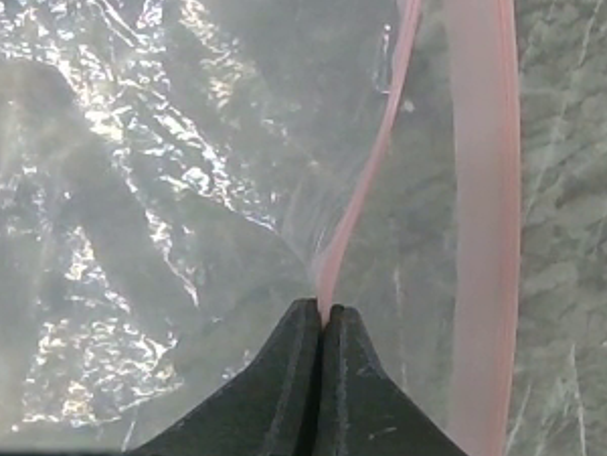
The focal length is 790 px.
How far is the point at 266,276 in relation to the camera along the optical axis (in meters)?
0.314

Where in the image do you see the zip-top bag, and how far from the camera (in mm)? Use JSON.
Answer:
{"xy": [63, 102], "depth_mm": 298}

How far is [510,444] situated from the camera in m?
0.335

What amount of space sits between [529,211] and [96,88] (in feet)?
0.589

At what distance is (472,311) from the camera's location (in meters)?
0.328

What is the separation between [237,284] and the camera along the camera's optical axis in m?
0.313

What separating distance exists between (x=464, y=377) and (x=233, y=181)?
12.6cm

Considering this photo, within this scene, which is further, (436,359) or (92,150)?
(436,359)

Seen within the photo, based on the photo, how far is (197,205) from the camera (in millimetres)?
308

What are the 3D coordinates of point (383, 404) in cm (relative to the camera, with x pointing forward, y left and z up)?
(9.6, -1.0, -2.1)

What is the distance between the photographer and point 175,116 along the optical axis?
0.304 m

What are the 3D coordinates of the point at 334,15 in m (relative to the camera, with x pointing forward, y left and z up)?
(0.310, -0.013, 0.083)

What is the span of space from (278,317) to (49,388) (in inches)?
3.54

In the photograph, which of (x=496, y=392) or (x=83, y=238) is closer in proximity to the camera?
(x=83, y=238)

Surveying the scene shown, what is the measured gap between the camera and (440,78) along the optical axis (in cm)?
31.7

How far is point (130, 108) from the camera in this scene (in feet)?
0.990

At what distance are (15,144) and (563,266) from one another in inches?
8.82
